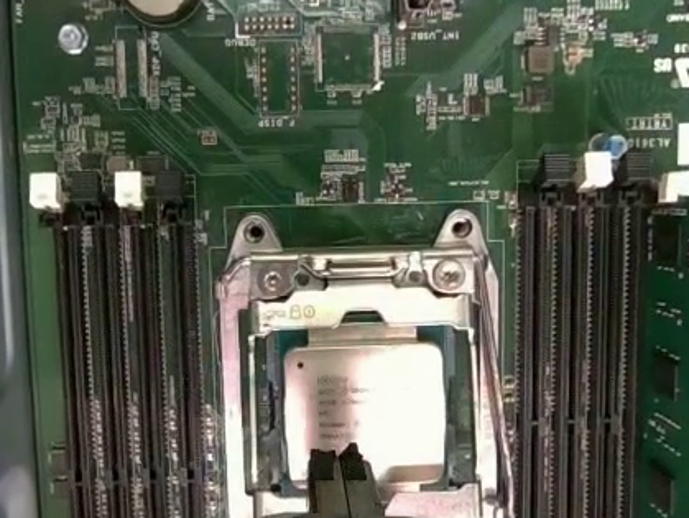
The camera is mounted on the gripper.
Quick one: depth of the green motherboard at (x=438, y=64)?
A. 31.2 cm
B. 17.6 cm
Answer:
B
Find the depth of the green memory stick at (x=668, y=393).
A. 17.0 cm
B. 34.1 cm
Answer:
A
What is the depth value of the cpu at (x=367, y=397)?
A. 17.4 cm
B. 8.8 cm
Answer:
A
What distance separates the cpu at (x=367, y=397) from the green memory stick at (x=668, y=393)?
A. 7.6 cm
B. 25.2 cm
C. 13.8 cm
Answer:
A
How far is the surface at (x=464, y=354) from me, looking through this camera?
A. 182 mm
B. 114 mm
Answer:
A
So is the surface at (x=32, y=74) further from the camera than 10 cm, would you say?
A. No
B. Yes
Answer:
B
